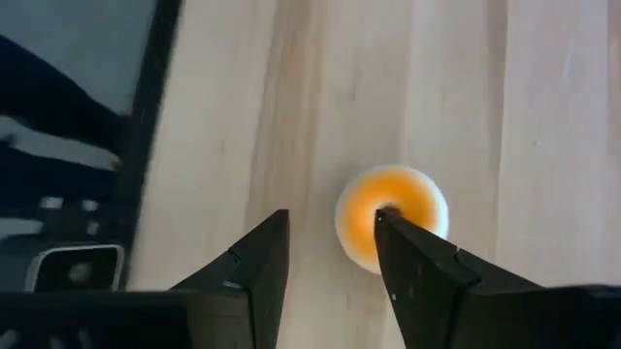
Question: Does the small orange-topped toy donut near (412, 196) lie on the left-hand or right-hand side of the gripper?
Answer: right

